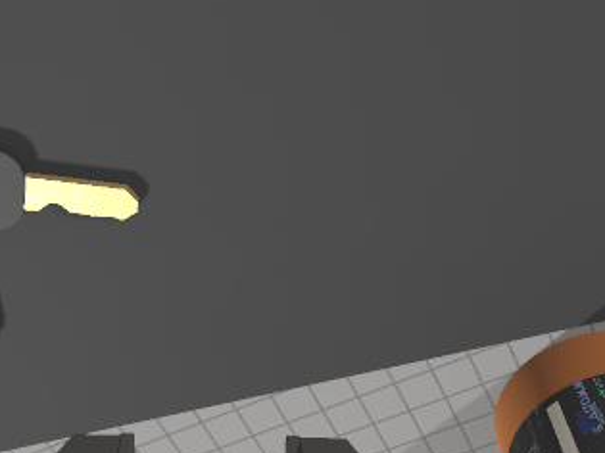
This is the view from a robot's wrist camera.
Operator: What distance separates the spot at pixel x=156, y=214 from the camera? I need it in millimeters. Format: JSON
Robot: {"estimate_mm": 221}
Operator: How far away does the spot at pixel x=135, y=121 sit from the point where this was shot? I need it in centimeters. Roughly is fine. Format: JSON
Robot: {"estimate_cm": 21}
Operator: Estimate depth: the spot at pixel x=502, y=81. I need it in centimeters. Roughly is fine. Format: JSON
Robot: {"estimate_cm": 21}
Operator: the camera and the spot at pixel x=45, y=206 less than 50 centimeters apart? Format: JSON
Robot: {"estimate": true}
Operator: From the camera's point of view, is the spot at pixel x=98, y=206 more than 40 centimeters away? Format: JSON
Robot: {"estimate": false}
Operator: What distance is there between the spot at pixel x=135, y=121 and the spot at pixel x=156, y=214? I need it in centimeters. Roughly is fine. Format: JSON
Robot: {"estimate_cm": 2}
